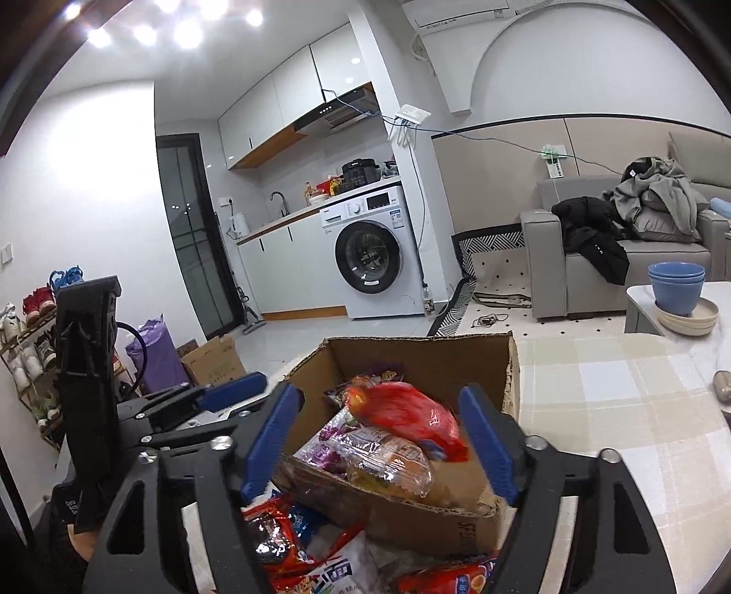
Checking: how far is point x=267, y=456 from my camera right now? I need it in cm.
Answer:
7.4 cm
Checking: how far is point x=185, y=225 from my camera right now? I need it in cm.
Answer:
223.5 cm
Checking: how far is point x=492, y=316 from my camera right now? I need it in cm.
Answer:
168.2 cm
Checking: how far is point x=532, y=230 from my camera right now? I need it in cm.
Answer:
122.5 cm
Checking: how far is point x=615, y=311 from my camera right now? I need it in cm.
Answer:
120.5 cm
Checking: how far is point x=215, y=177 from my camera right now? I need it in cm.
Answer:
241.2 cm
